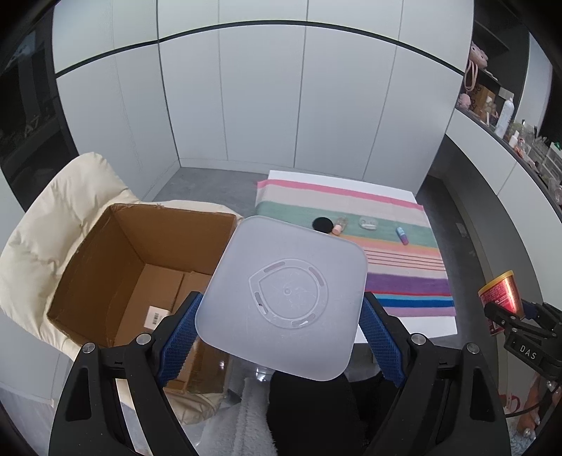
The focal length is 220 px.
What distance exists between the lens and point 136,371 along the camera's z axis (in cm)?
5.0

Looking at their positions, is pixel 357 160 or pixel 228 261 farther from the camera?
pixel 357 160

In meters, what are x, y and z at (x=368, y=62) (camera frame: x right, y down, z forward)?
(0.462, -0.907, 0.767)

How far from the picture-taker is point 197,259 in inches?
17.90

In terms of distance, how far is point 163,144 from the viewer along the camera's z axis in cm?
126.3

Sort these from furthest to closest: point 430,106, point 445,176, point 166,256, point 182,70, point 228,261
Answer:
1. point 445,176
2. point 182,70
3. point 430,106
4. point 166,256
5. point 228,261

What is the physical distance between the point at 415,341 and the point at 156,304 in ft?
1.735

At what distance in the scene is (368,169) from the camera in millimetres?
1285

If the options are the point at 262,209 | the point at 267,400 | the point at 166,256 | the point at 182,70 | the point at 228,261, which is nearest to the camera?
the point at 228,261

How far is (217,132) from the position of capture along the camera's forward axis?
1.280 metres

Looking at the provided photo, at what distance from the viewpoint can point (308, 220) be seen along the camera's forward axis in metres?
0.584

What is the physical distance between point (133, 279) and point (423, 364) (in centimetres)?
59.8

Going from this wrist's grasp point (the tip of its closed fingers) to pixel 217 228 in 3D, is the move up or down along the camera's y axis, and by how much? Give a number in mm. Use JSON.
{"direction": "up", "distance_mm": 51}

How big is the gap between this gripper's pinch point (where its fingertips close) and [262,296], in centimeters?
2.7

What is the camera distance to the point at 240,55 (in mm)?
857

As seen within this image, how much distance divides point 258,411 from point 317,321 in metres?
0.318

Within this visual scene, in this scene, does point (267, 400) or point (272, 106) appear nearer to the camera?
point (267, 400)

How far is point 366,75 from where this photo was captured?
831 millimetres

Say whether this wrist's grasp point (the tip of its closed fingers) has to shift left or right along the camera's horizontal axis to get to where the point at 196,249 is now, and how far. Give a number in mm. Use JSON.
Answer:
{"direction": "left", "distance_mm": 174}

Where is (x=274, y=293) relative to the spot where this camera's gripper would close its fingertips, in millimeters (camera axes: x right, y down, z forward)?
(-2, -7, -24)

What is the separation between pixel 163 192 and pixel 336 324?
1.558 m

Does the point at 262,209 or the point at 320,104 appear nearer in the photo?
the point at 262,209

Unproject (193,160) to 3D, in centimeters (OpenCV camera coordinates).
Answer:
(-66.0, -59.5, 148.5)

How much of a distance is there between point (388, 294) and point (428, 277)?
0.503ft

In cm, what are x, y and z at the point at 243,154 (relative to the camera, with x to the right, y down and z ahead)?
(-24.4, -56.8, 139.0)

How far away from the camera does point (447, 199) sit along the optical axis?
147.6 cm

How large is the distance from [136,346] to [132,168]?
1.349 meters
